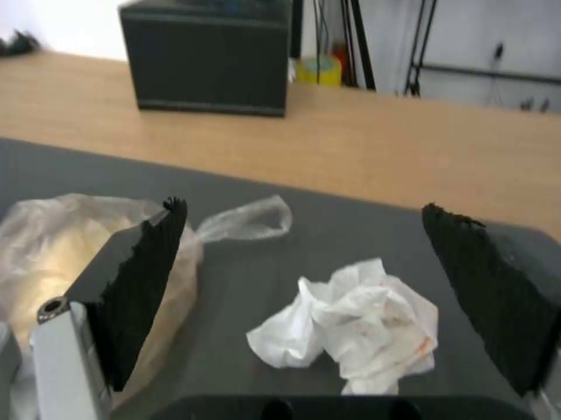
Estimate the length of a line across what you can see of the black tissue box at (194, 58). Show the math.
Actual size ≈ 19.7 cm
Edges: (128, 58), (287, 58)
Apparent size = 287 - 128 = 159 px
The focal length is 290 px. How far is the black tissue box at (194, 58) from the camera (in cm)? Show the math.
Depth = focal length * actual size / apparent size = 290 * 19.7 / 159 = 35.9 cm
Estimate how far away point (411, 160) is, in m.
0.34
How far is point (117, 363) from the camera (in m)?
0.08
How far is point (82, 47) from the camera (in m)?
0.53
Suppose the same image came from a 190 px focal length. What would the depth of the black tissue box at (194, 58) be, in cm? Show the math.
Depth = focal length * actual size / apparent size = 190 * 19.7 / 159 = 23.5 cm
